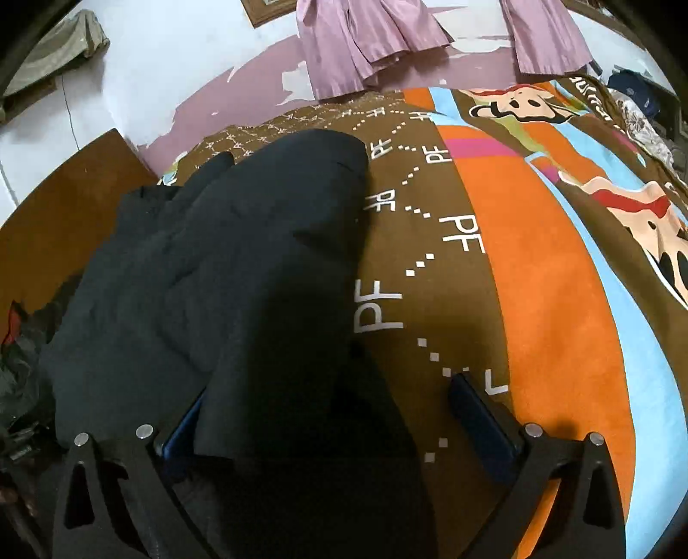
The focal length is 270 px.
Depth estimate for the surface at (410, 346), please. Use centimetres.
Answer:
Approximately 10.9 cm.
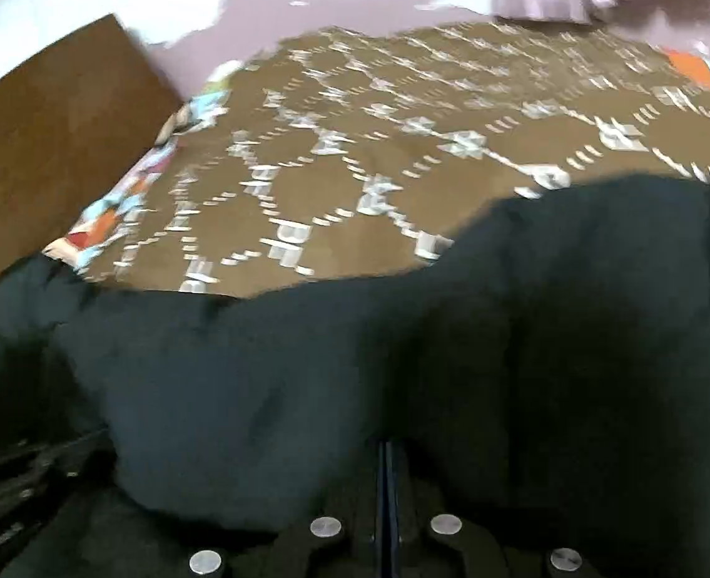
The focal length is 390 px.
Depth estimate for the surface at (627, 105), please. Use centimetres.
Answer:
Approximately 19.4 cm.
